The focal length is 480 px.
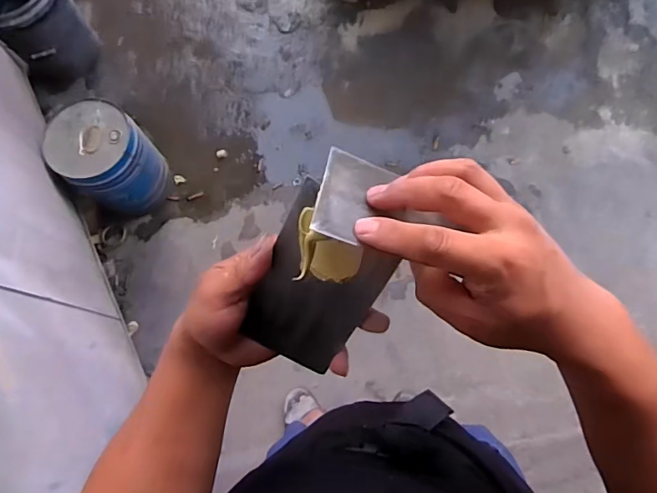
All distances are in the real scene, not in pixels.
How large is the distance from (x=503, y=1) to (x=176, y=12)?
1.312 m

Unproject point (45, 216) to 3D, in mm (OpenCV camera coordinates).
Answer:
(-720, -75, 1232)

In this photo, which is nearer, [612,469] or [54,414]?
[612,469]

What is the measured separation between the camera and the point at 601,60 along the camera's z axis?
1.879 metres

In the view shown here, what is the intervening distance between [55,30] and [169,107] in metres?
0.448

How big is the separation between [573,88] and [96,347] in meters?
1.826

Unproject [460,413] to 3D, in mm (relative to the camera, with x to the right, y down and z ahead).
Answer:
(385, 484, 1406)

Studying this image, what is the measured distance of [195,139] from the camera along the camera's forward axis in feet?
5.925

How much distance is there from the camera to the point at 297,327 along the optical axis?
34.0 centimetres

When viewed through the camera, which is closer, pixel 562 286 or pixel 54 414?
pixel 562 286

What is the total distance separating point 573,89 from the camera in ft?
5.984

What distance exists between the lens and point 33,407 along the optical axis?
2.827ft

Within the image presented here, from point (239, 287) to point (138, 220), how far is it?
153.1cm

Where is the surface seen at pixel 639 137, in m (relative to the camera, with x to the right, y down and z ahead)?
(1.134, -0.398, 1.769)

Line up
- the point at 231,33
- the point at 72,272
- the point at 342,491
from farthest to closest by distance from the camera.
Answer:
the point at 231,33, the point at 72,272, the point at 342,491

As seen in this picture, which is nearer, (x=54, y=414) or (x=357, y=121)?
(x=54, y=414)

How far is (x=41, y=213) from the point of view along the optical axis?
122.2 cm

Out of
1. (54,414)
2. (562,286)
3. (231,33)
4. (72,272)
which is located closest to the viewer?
(562,286)

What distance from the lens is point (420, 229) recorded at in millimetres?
257

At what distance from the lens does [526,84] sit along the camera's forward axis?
71.80 inches

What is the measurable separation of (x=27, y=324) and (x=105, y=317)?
1.173 feet

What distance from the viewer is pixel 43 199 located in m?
1.265

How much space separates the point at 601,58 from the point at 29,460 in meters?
2.178
